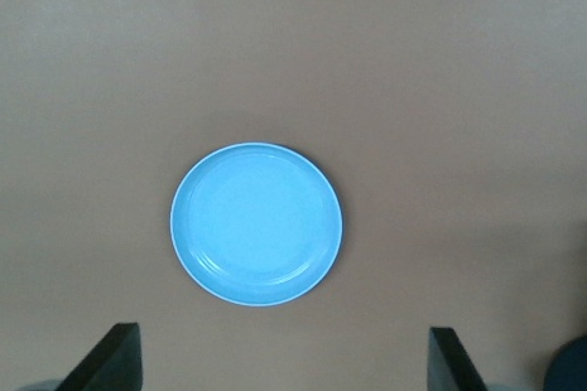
The blue plate seen at x=255, y=218 is positioned to the gripper's left.
The axial distance from the jaws to the blue plate seen at x=255, y=218 is 0.411 m.
